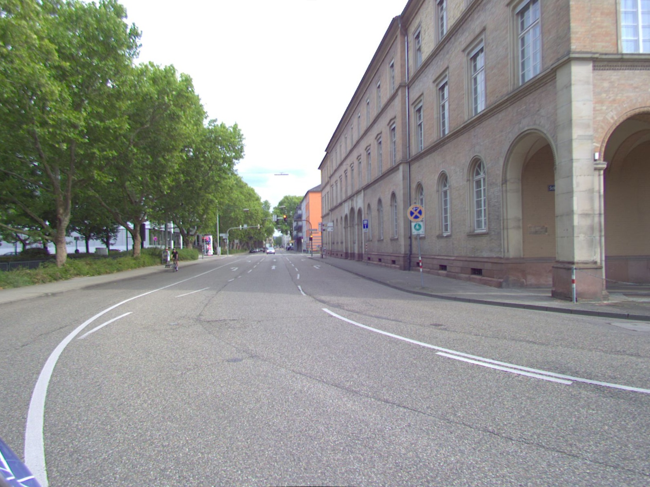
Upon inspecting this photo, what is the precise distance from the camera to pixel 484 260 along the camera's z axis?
47.6 feet

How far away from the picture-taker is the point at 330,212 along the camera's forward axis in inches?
2030

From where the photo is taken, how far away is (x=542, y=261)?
43.9 feet

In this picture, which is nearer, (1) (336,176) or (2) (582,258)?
(2) (582,258)

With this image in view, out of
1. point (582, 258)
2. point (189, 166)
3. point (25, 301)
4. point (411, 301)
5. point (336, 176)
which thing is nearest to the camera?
point (582, 258)

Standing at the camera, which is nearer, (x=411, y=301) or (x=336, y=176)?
(x=411, y=301)

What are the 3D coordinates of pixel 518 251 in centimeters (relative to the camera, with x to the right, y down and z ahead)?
(625, 27, 1330)

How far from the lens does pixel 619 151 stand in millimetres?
13237

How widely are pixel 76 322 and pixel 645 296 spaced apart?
46.3 feet

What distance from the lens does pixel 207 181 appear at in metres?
34.9

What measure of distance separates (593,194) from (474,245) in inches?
214

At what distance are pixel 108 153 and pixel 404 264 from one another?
16596mm

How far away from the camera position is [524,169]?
44.0ft

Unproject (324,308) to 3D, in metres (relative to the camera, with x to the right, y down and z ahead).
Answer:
(-0.01, 1.61, 10.41)

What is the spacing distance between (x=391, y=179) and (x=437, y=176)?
6.40 m

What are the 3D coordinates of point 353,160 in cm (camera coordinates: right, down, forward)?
(255, -720, 3626)

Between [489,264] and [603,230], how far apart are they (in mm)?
4275

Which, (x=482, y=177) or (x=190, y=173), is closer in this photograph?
(x=482, y=177)

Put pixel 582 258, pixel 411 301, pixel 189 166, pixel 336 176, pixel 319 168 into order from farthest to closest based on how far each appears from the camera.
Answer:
pixel 319 168 > pixel 336 176 > pixel 189 166 > pixel 411 301 > pixel 582 258

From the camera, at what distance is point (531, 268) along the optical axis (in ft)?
43.8

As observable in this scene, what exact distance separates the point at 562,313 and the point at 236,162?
31.7m

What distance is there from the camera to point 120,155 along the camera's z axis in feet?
70.7

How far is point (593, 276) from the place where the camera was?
10.0 meters
